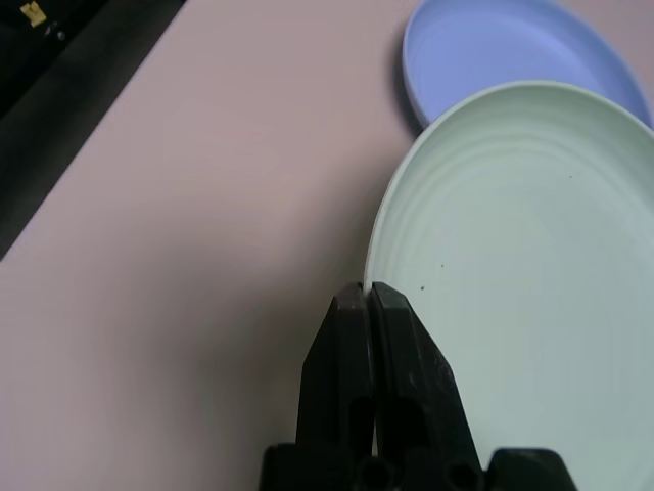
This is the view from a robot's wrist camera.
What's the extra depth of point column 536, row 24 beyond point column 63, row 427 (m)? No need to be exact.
approx. 0.15 m
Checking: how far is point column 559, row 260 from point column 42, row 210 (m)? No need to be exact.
approx. 0.23 m
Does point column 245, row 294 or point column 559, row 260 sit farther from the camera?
point column 245, row 294
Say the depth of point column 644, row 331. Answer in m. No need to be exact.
approx. 0.17 m
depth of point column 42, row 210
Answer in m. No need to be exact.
approx. 0.19 m
